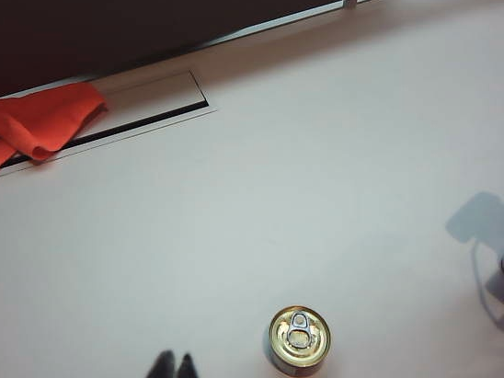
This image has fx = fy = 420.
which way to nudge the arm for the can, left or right right
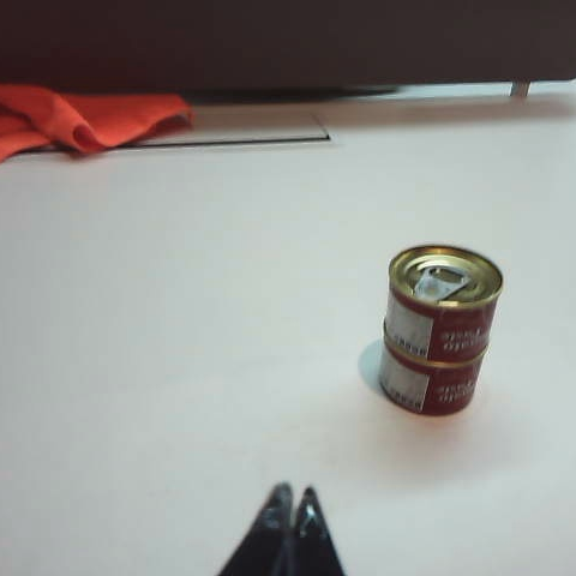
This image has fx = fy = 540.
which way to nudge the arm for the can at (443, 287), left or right right
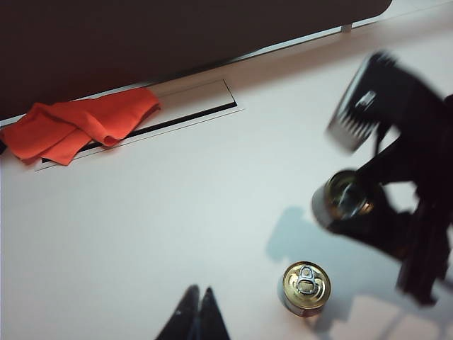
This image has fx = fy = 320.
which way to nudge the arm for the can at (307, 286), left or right right
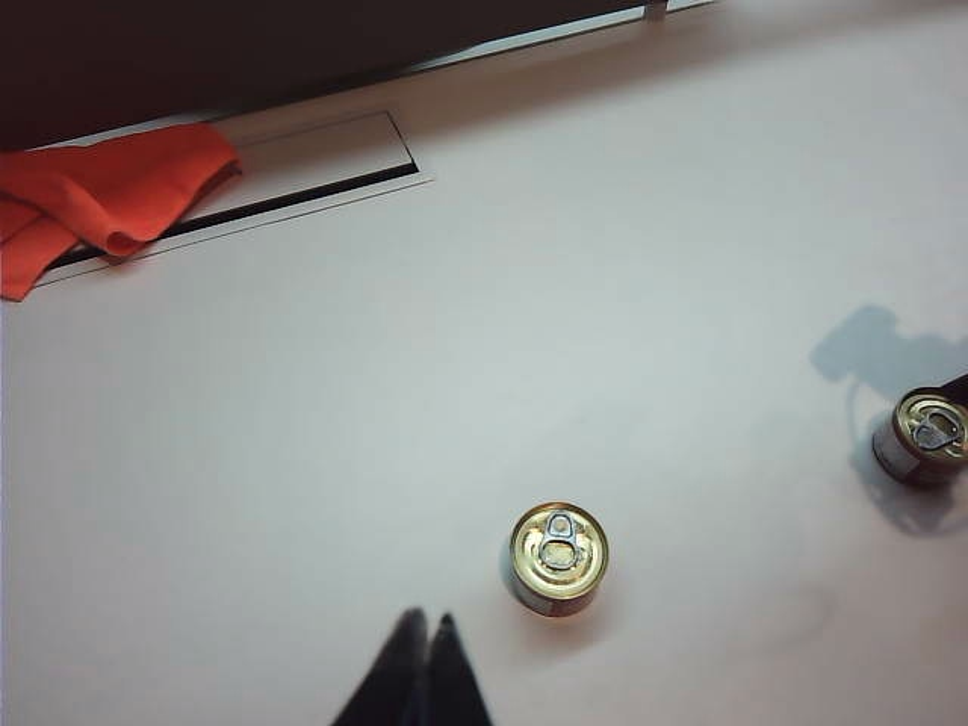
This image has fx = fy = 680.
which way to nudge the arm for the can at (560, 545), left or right right
